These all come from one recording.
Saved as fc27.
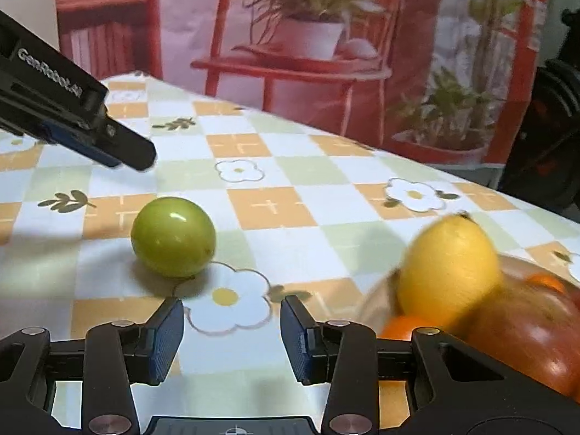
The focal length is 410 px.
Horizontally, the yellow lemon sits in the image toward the right.
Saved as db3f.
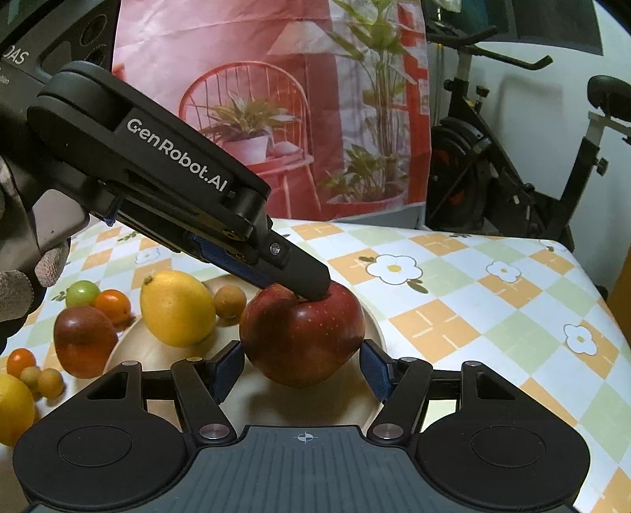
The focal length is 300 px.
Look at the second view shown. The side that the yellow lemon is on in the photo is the left.
